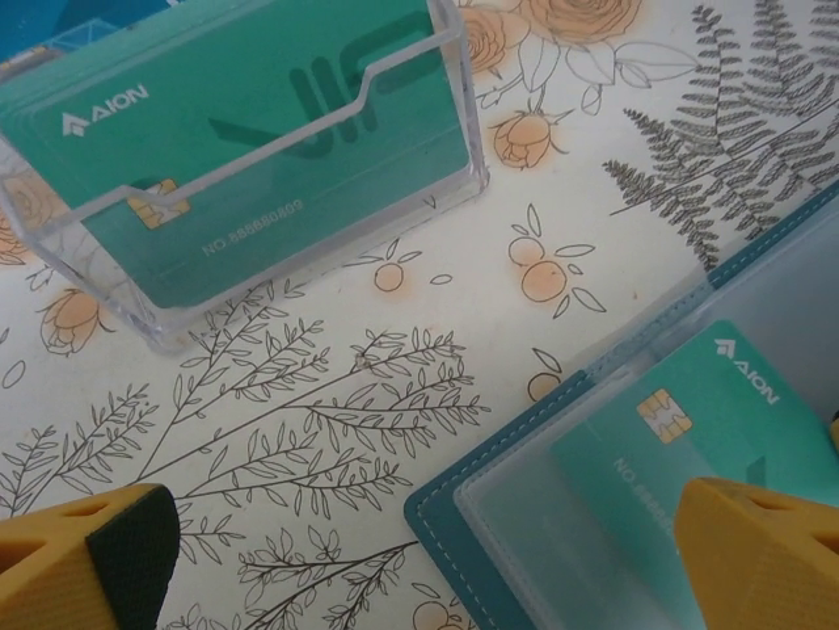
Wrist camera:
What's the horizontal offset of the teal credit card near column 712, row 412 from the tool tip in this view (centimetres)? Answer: Something like 6.8 centimetres to the right.
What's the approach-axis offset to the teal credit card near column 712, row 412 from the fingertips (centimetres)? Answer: Roughly 3.0 centimetres.
